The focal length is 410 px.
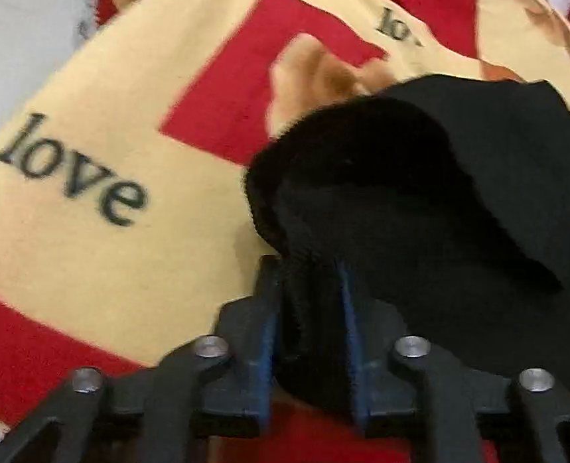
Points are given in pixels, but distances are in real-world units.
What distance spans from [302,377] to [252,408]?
0.138 feet

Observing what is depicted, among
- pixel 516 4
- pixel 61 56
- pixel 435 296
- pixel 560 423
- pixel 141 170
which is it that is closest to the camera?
pixel 560 423

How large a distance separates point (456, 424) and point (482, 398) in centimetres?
1.4

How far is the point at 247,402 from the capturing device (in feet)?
0.235

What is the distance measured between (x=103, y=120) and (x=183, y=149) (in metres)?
0.031

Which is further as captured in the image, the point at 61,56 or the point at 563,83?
the point at 61,56

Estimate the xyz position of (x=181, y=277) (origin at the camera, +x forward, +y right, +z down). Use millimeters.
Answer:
(120, -31, 14)

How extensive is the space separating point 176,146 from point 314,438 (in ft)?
0.354

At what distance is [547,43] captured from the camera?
326 millimetres

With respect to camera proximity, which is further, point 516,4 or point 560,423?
point 516,4

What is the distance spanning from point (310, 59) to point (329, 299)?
132 mm

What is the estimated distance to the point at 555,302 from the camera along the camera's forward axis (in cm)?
16.8

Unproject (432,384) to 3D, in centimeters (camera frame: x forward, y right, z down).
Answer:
(7.0, 2.7, 3.0)

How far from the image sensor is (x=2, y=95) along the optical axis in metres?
0.689

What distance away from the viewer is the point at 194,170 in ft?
0.459

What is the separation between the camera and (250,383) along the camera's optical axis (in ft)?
0.249

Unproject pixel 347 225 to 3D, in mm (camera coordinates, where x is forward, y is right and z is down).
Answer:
(143, 22, -2)

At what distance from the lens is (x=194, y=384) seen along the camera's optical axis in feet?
0.238

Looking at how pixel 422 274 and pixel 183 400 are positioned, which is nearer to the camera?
pixel 183 400

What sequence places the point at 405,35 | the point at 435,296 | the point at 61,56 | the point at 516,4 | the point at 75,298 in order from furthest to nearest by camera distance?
the point at 61,56 > the point at 516,4 > the point at 405,35 > the point at 435,296 > the point at 75,298

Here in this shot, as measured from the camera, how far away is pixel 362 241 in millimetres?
145

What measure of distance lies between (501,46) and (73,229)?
37.6cm

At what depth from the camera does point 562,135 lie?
19.8cm
